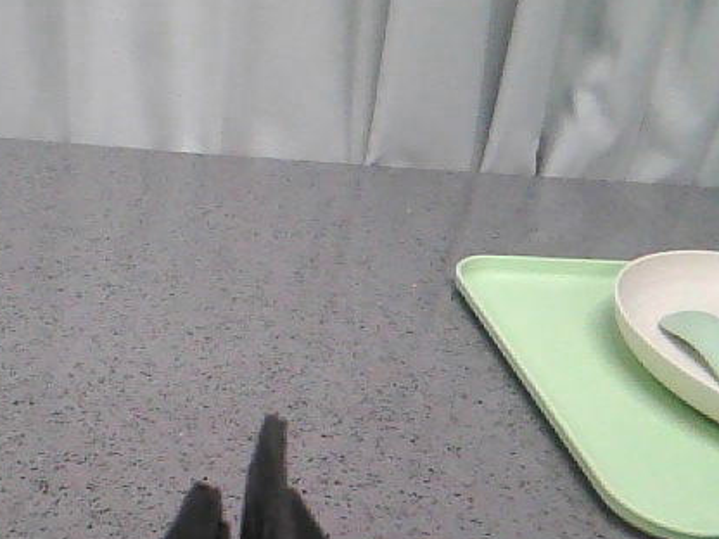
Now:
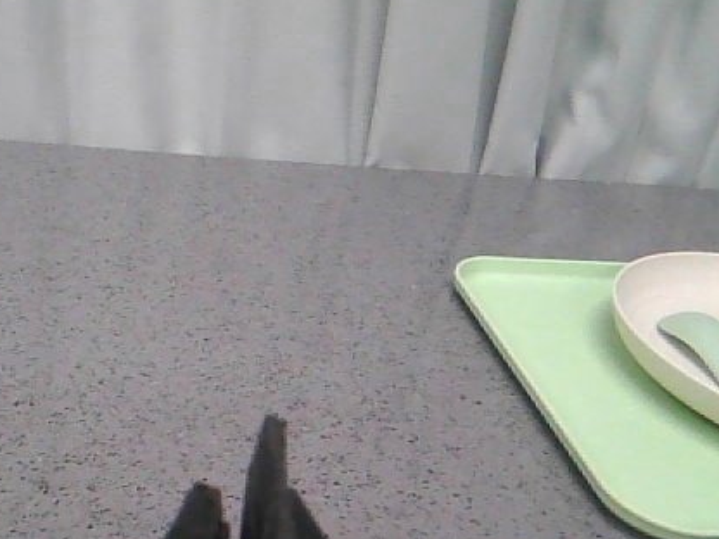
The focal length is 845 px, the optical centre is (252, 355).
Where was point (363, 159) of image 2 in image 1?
[364, 157]
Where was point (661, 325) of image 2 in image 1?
[662, 324]
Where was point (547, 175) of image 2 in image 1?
[547, 173]
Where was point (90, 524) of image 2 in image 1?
[90, 523]
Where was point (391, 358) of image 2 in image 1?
[392, 357]
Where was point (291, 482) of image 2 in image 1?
[291, 482]
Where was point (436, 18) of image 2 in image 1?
[437, 15]
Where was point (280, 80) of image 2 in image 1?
[281, 78]
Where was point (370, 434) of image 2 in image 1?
[371, 433]
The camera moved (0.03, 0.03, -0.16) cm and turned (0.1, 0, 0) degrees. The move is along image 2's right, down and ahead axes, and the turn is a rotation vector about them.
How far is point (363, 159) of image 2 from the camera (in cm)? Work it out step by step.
Same point in image 1: (364, 157)
Lens distortion: small
With the camera's turn undone = (364, 157) rotated by (-0.1, 0, 0) degrees = (364, 159)
Parallax in x = 364 - 363 = 1 px, too small to triangulate
Depth by eye ≈ 76.2 cm
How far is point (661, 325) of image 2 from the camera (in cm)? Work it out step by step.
Same point in image 1: (662, 324)
Lens distortion: small
With the camera's turn undone = (662, 324) rotated by (-0.1, 0, 0) degrees = (662, 325)
Parallax in x = 662 - 661 = 1 px, too small to triangulate
Depth by eye ≈ 52.4 cm
